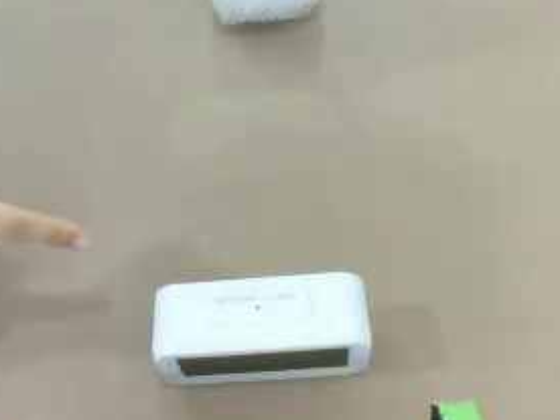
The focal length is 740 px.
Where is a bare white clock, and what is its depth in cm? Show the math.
Pixel: (258, 325)
Endpoints: (153, 335), (368, 322)
Size in the image = √((368 − 153)² + (335 − 322)²) = 215 px
True size ≈ 13.1 cm
Distance = focal length × true size / size in the image = 740 × 13.1 / 215 = 45.1 cm
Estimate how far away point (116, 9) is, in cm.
67.0
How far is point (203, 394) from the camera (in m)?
0.502
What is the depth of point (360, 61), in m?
0.610
